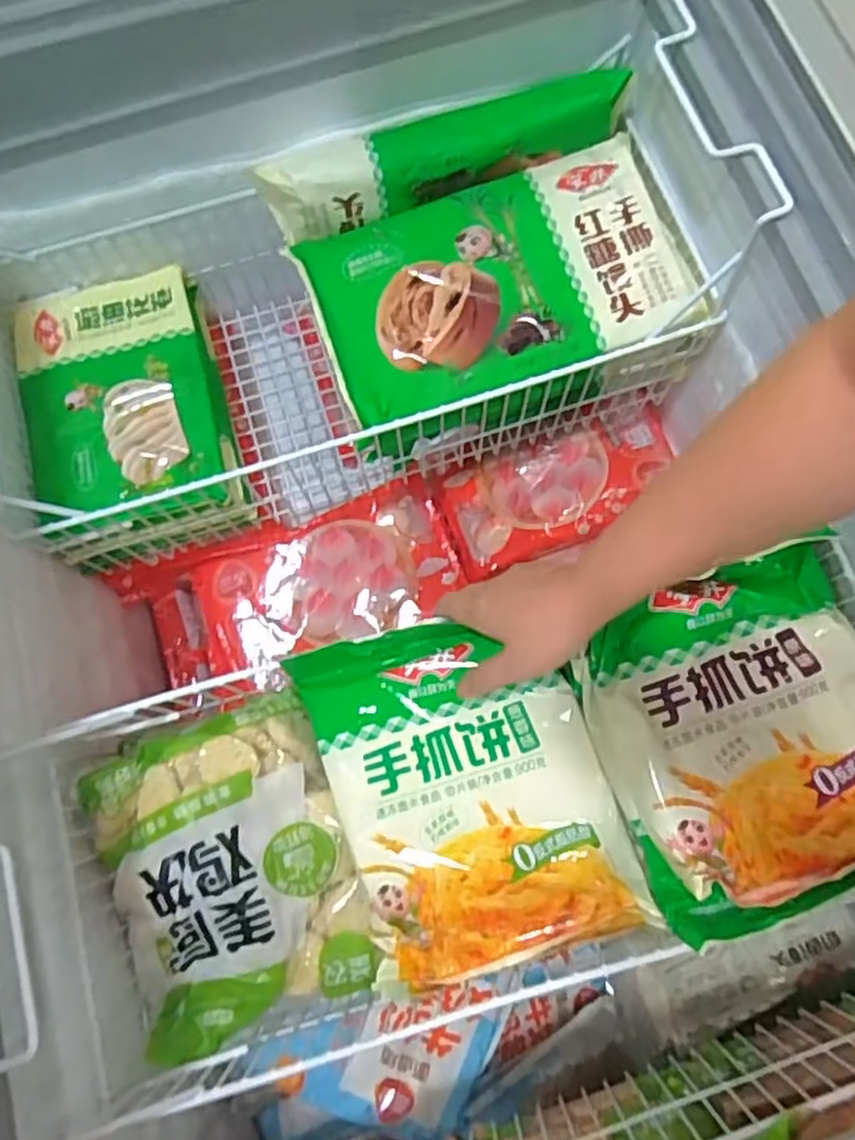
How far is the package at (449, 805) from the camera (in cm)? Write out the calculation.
Endpoints: (420, 622), (526, 960)
Real span ≈ 27.1 cm
Span in pixels = √((526 - 420)² + (960 - 622)²) = 354 px
Focal length ≈ 730 px
Distance = focal length · real span / span in pixels = 730 · 27.1 / 354 = 55.9 cm
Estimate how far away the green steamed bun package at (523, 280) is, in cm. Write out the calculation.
Endpoints: (325, 345), (669, 226)
Real span ≈ 32.3 cm
Span in pixels = √((669 - 325)² + (345 - 226)²) = 364 px
Distance = focal length · real span / span in pixels = 730 · 32.3 / 364 = 64.8 cm
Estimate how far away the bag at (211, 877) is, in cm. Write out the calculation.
Endpoints: (159, 731), (253, 1026)
Real span ≈ 24.5 cm
Span in pixels = √((253 - 159)² + (1026 - 731)²) = 310 px
Distance = focal length · real span / span in pixels = 730 · 24.5 / 310 = 57.7 cm
